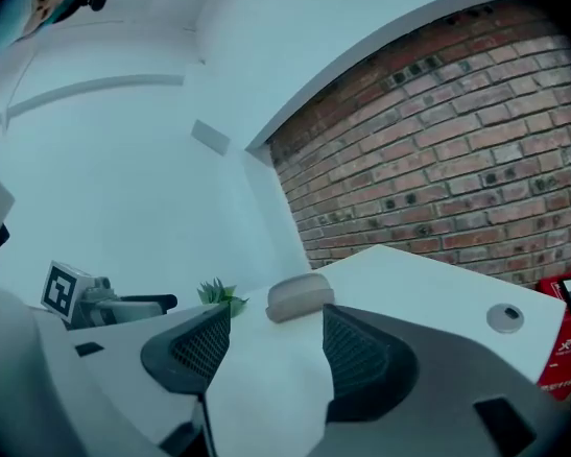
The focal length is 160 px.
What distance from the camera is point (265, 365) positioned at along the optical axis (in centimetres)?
23.2

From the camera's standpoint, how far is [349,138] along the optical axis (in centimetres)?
56.6

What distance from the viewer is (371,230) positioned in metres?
0.62

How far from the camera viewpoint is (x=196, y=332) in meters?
0.06

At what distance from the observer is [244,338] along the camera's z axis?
32.4cm

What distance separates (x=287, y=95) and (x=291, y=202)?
533mm

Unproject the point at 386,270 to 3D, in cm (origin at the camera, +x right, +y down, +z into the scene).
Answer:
(29.0, 12.0, 40.8)

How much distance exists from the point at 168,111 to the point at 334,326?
1.22m

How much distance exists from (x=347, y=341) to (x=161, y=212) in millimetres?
842

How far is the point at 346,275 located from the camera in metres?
0.47

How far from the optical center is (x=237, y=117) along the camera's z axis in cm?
74.5

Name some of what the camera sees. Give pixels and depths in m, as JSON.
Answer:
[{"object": "case", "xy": [300, 294], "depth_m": 0.332}]

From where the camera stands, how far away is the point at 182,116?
0.72m

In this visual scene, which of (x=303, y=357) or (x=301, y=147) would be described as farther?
(x=301, y=147)

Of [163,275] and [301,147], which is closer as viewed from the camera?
[163,275]

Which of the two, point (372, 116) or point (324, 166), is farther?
point (324, 166)

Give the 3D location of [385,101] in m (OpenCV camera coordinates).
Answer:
(0.365, -0.444, 0.423)

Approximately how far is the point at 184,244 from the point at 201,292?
314mm
